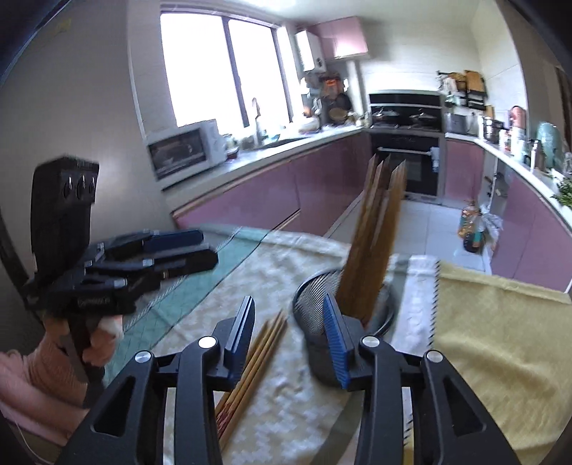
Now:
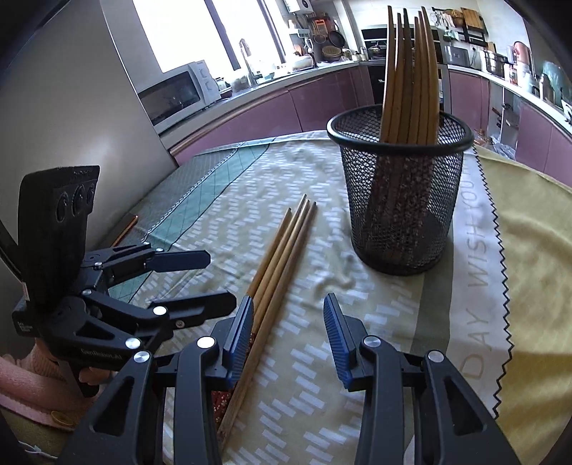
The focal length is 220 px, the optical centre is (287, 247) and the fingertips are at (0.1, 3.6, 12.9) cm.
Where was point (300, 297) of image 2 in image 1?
[265, 391]
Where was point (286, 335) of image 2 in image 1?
[253, 414]
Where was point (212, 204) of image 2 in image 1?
[208, 297]
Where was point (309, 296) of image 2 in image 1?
[271, 392]
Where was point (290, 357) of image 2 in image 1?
[254, 428]
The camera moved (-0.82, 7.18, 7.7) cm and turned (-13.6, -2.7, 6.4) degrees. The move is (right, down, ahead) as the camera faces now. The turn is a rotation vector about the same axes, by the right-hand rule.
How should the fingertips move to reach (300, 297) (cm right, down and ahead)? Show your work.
In image 1: (265, 391)
Lens distortion: too large to triangulate
Depth ≈ 15.9 cm
Right of the camera = (x - centre x) * depth / focal length = (300 - 287) * 15.9 / 220 = 0.9 cm
Down from the camera = (y - centre y) * depth / focal length = (297 - 247) * 15.9 / 220 = 3.6 cm
From the fingertips = (right, down, depth) - fingertips = (0.9, 3.6, 15.9) - (0.1, 3.6, 12.9) = (0.8, 0.0, 3.0) cm
Between the fingers? no
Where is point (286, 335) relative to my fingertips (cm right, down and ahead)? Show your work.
In image 1: (253, 414)
Lens distortion: too large to triangulate
Depth ≈ 14.2 cm
Right of the camera ≈ 0.0 cm
Down from the camera ≈ 6.0 cm
From the fingertips = (right, down, depth) - fingertips = (0.0, 6.0, 14.2) - (0.1, 3.6, 12.9) = (-0.1, 2.4, 1.3) cm
Between the fingers? no
